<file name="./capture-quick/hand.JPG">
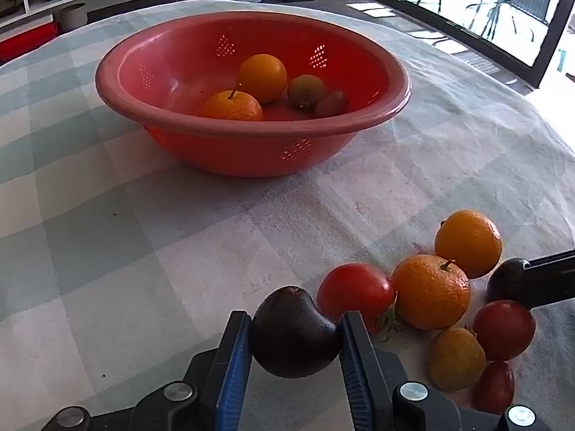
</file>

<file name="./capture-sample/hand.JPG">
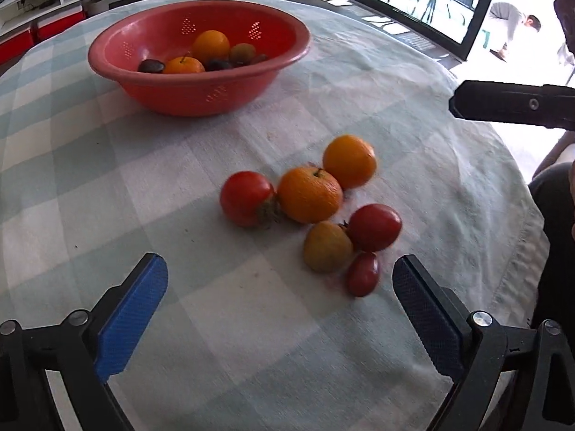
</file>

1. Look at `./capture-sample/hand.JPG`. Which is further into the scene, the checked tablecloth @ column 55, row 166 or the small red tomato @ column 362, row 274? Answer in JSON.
{"estimate": "checked tablecloth"}
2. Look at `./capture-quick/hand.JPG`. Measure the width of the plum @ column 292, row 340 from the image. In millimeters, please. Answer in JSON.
{"estimate_mm": 29}
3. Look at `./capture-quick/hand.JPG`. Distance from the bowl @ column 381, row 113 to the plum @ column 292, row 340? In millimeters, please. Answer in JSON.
{"estimate_mm": 119}
